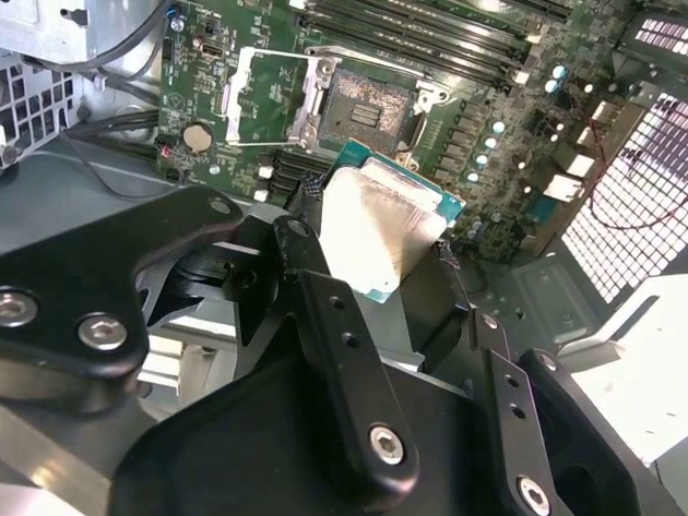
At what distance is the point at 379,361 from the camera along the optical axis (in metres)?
0.08

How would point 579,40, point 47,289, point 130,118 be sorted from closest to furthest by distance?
1. point 47,289
2. point 579,40
3. point 130,118

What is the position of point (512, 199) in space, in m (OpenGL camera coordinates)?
(0.134, 0.047, -0.345)

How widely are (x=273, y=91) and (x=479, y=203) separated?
0.592 feet

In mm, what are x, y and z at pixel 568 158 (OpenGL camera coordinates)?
(157, 70, -302)

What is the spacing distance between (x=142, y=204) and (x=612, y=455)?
109mm

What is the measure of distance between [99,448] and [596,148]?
0.34 meters

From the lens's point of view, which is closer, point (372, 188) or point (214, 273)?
point (214, 273)

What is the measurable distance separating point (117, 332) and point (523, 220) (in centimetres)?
34.5

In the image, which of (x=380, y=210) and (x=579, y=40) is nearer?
(x=380, y=210)

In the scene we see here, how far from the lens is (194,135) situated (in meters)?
0.31

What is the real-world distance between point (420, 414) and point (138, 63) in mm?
323

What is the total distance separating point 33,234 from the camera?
9.87 inches

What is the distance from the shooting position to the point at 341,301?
0.09 m

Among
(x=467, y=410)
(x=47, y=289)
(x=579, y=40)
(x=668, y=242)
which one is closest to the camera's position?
(x=47, y=289)

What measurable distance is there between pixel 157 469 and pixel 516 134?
322 millimetres

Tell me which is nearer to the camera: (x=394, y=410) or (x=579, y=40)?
(x=394, y=410)

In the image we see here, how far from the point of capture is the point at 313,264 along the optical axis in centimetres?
9.9

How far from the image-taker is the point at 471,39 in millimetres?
277

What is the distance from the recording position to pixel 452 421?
8.2 cm

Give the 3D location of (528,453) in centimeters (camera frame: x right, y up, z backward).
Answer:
(3.2, -3.4, -7.4)

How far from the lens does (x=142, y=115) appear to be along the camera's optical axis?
1.052ft

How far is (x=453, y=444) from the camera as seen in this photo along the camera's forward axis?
7.6cm
